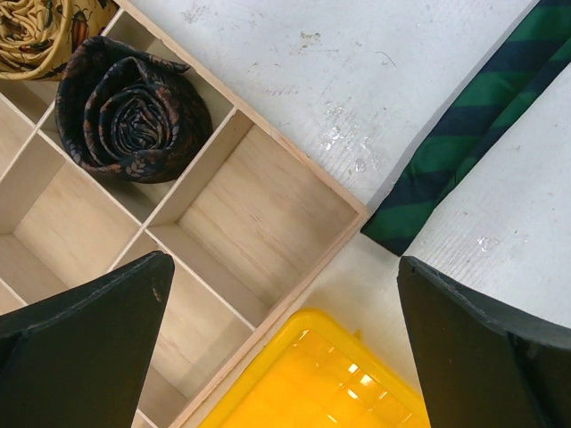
pixel (277, 57) camera depth = 30.6 cm
pixel (35, 102) distance to camera = 31.9 cm
pixel (343, 176) depth (from camera) = 30.1 cm
pixel (491, 77) camera depth = 27.6 cm
distance from camera to pixel (187, 74) = 30.5 cm
dist pixel (277, 57) to pixel (343, 176) = 10.7 cm
pixel (66, 328) camera distance = 8.4 cm
spatial distance pixel (35, 102) to pixel (187, 74) = 13.0 cm
